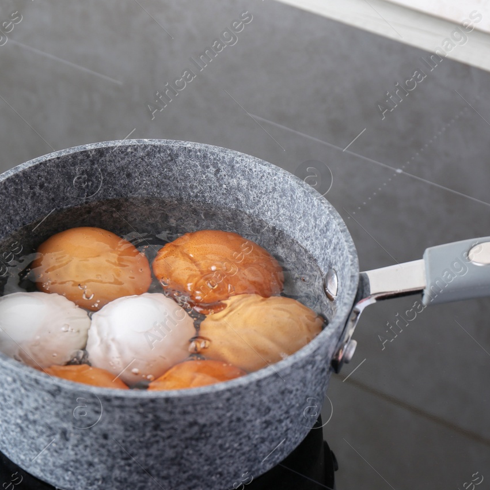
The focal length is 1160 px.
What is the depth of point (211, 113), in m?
0.722
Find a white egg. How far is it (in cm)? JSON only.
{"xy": [34, 327], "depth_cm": 48.3}
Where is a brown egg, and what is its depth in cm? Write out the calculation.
Pixel: (257, 331)
Edges: (196, 340), (322, 320)
Apparent size = √((322 − 196)² + (340 − 320)²) = 128 px
Physical size ≈ 5.4 cm
Distance = focal length × physical size / apparent size = 1160 × 5.4 / 128 = 48.9 cm
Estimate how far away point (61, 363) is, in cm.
48.1
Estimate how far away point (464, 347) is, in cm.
57.2
